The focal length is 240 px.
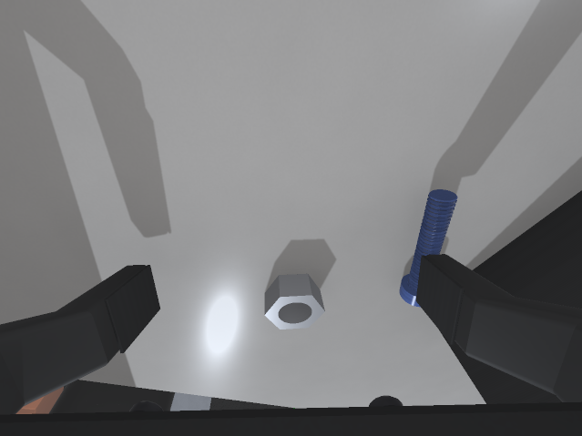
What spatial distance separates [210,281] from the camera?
0.384 ft

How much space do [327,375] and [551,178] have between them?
0.598 feet

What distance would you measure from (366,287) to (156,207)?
110mm

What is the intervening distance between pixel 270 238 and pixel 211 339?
8.6cm

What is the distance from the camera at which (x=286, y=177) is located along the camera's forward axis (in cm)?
9.0

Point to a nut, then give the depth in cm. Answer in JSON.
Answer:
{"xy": [291, 293], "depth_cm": 10.9}

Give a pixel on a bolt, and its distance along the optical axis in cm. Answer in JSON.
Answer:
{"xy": [429, 238], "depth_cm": 9.9}

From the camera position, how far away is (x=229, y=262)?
0.11m

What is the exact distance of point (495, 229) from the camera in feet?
0.38

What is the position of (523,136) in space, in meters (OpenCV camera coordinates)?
(0.087, -0.031, 0.089)

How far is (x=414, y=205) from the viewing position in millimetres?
102

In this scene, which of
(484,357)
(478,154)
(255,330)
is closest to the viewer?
(484,357)

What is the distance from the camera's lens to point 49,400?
1.33 meters

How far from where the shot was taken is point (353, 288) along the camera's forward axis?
130 mm

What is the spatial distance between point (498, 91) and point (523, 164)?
36mm

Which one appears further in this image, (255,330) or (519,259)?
(255,330)

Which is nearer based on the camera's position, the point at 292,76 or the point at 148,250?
the point at 292,76

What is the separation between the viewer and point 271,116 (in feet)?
0.26

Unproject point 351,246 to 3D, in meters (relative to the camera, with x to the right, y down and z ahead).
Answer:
(0.028, 0.014, 0.112)
